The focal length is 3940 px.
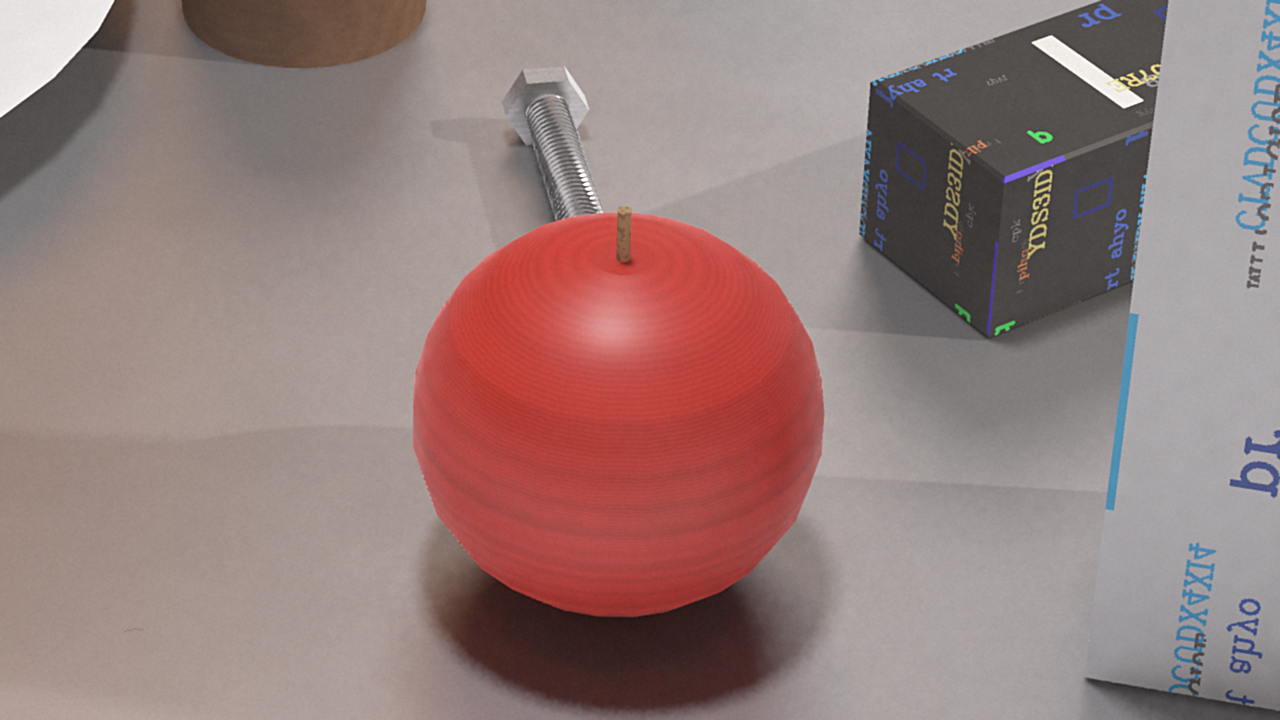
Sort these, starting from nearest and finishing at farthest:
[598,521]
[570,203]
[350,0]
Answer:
1. [598,521]
2. [570,203]
3. [350,0]

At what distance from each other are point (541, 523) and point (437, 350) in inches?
1.50

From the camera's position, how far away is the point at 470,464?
2.248 feet

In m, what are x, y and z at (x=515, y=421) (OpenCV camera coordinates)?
(-0.021, 0.011, 0.678)

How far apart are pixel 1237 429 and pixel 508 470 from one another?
0.125 m

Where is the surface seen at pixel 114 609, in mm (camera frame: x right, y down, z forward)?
(-95, 45, 715)

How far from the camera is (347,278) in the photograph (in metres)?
0.802

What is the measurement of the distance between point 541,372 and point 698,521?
3.8cm

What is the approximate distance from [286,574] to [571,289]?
85 mm

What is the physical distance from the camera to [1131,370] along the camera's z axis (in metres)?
0.666

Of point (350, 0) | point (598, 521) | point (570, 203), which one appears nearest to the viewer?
point (598, 521)

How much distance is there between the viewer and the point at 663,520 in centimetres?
67.9

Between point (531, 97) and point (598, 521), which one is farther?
point (531, 97)

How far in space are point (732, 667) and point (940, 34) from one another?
0.225 m

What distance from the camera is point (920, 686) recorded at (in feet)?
2.311

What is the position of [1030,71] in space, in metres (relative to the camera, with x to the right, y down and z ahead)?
(0.079, -0.059, 0.800)

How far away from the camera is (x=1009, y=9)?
895 mm

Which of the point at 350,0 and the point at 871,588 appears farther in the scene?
the point at 350,0

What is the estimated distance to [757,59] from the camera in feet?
2.869

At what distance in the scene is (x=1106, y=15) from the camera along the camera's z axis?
81.9 cm

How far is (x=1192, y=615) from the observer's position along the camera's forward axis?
69.3 cm

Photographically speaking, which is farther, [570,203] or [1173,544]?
[570,203]

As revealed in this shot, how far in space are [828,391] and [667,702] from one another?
3.90 inches
